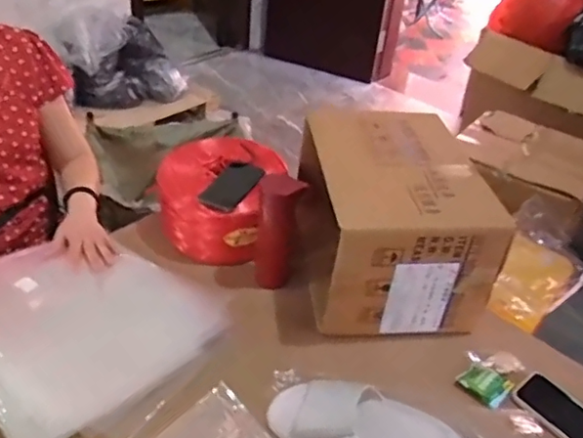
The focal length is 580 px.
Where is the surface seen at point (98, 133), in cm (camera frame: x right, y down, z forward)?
(-47.3, -20.9, 143.0)

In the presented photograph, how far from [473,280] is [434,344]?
132mm

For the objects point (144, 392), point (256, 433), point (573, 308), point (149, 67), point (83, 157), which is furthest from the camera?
point (149, 67)

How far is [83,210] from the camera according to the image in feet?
3.67

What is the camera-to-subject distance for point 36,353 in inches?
32.73

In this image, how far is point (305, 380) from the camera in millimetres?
879

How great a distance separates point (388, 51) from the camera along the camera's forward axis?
284.5 cm

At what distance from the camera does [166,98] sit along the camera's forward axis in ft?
7.94

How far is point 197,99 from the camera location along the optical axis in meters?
2.46

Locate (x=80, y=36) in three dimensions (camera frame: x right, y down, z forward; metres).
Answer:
(-0.820, -0.708, 2.272)

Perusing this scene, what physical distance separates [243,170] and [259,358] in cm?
36.7

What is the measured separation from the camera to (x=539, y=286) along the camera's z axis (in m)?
1.13

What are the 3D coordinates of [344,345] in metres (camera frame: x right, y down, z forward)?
(0.087, 0.207, 0.953)

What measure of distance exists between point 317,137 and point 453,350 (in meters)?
0.43

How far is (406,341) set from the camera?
3.186ft

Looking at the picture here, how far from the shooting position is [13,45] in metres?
1.12

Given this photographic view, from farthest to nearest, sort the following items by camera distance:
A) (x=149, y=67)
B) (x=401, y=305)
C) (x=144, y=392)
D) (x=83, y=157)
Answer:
(x=149, y=67) → (x=83, y=157) → (x=401, y=305) → (x=144, y=392)

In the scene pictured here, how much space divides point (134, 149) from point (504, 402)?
1019 mm

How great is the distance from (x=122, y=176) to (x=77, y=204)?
366mm

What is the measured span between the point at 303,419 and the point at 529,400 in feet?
1.20

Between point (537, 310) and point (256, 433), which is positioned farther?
point (537, 310)

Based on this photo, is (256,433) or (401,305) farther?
(401,305)

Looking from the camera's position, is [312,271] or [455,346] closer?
[455,346]
